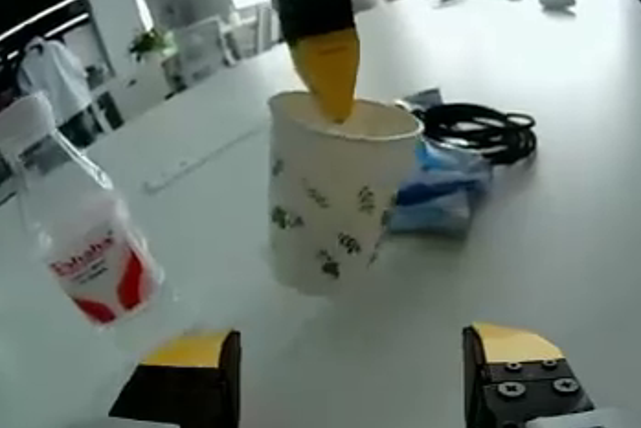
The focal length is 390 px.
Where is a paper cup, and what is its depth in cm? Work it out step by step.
Location: (335, 175)
Endpoints: (270, 192), (394, 194)
Span in the image = sqrt((394 - 270)^2 + (194 - 192)^2) = 124 px
Actual span: about 5.1 cm
Distance from the camera = focal length * actual span / span in the image = 390 * 5.1 / 124 = 16.0 cm
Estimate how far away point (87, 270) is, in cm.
14.7
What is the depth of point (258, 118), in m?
0.585
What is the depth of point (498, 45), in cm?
59.5
